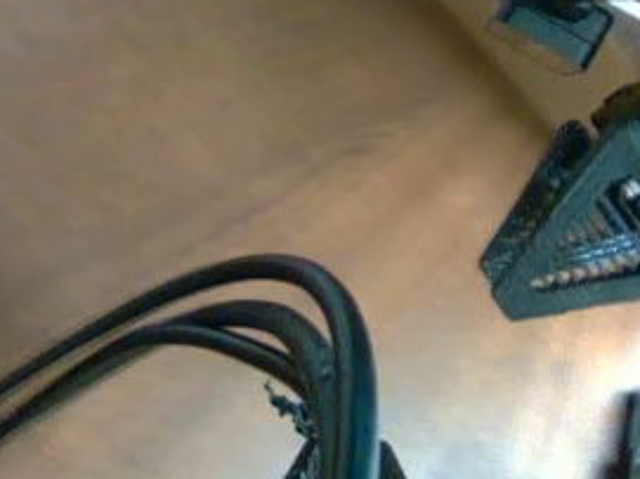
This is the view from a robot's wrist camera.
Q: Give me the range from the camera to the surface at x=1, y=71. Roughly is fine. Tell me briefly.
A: Around 0.43 m.
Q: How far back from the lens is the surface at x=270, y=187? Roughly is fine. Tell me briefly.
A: The depth is 0.52 m.
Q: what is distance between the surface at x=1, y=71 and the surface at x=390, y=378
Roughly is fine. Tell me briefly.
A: They're about 0.29 m apart.
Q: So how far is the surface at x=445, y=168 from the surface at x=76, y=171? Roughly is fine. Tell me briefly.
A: Around 0.37 m, point to point.
